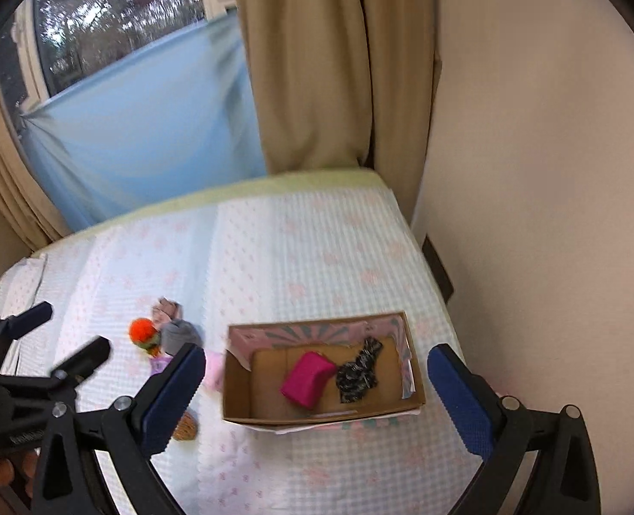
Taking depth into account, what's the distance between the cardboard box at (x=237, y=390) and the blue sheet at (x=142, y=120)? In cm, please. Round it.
106 cm
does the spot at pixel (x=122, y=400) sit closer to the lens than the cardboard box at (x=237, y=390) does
yes
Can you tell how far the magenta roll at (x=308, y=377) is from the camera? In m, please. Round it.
0.42 m
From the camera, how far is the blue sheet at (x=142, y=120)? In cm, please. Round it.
79 cm
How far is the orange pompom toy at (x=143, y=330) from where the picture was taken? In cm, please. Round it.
49 cm
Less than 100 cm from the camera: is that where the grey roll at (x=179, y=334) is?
yes
